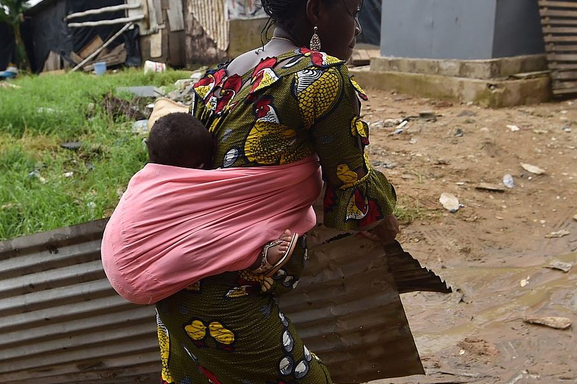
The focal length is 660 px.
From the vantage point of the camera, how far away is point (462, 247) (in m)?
4.42

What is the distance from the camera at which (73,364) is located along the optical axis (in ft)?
7.19

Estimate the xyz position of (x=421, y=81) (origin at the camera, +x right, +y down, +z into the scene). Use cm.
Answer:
(164, -135, 819)

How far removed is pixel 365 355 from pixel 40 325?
1.10 meters

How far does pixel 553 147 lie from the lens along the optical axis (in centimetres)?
622

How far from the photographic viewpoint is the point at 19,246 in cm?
216

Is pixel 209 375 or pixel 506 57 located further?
pixel 506 57

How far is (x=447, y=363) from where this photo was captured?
2.96m

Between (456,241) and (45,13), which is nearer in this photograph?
(456,241)

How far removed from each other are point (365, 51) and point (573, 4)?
15.8 feet

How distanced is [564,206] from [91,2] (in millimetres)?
12705

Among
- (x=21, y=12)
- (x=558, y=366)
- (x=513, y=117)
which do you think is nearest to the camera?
(x=558, y=366)

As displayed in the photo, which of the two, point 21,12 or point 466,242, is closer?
point 466,242

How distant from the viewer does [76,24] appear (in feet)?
49.5

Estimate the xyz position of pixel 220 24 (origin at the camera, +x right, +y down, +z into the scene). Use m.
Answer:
(-1.27, -3.12, 12.43)

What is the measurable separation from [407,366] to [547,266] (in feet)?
7.72

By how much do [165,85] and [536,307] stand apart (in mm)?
6752

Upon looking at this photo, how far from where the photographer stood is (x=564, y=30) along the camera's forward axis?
8.10 metres

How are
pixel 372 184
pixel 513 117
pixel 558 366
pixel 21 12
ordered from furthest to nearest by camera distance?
pixel 21 12 > pixel 513 117 > pixel 558 366 > pixel 372 184

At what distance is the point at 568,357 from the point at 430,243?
1.57m

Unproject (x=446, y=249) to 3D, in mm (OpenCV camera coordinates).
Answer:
(1057, 393, 4389)

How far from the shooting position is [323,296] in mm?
2045

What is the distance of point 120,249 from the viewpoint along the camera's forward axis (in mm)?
1472
